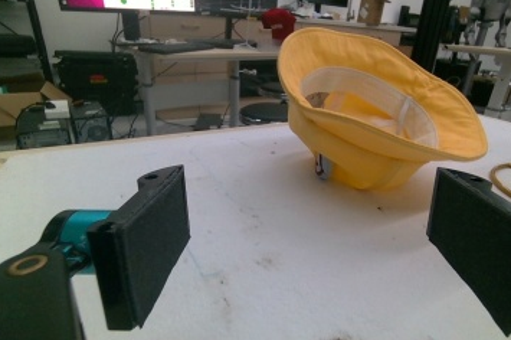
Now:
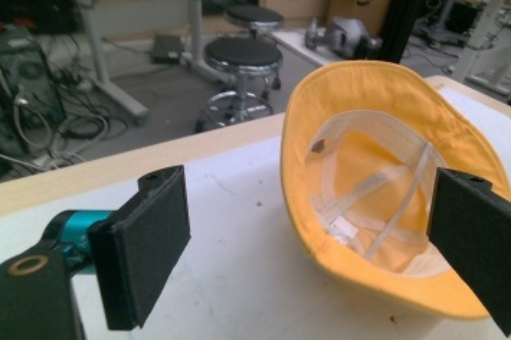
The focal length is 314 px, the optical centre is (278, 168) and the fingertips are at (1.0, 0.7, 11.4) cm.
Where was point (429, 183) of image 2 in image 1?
[412, 128]
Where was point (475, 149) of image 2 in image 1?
[447, 95]
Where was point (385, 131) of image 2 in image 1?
[372, 91]
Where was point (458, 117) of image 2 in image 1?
[431, 77]
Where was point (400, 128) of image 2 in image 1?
[384, 87]
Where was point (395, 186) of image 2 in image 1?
[385, 129]
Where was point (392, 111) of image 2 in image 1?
[375, 73]
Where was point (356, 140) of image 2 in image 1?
[353, 105]
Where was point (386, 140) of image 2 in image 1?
[374, 98]
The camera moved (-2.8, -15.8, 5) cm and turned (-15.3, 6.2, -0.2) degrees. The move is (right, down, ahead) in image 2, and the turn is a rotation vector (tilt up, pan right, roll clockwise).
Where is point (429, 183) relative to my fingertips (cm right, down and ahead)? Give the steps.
In image 1: (412, 128)
Lens distortion: small
Without the rotation = (412, 128) rotated by (15.3, -6.2, 0.2) degrees = (382, 42)
Disparity in y = 42 - 183 = -141 px
Pixels from centre = 42 - 168 = -126 px
Depth = (focal length · move down - pixels from centre · move ahead) / disparity = (314 · (-15.8) - (-126) · 5) / (-141) = (-4961.2 - (-630)) / (-141) = -4331.2 / (-141) = 30.7 cm
Right of the camera = (x - centre x) · depth / focal length = (429 - 278) · 30.7 / 314 = 14.8 cm
Down from the camera = (y - centre y) · depth / focal length = (183 - 168) · 30.7 / 314 = 1.5 cm
Offset = (right, down, depth) - fingertips = (14.8, 1.5, 30.7) - (1.0, 0.7, 11.4) = (13.8, 0.8, 19.3) cm
Would closing now pinch that exact spot? no
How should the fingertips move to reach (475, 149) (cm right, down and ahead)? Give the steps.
In image 1: (447, 95)
Lens distortion: small
Without the rotation = (447, 95) rotated by (15.3, -6.2, 0.2) degrees = (420, 6)
Disparity in y = 6 - 149 = -143 px
Pixels from centre = 6 - 168 = -162 px
Depth = (focal length · move down - pixels from centre · move ahead) / disparity = (314 · (-15.8) - (-162) · 5) / (-143) = (-4961.2 - (-810)) / (-143) = -4151.2 / (-143) = 29.0 cm
Right of the camera ≈ 18.5 cm
Down from the camera ≈ -1.8 cm
Offset = (right, down, depth) - fingertips = (18.5, -1.8, 29.0) - (1.0, 0.7, 11.4) = (17.5, -2.5, 17.6) cm
Would closing now pinch that exact spot? no
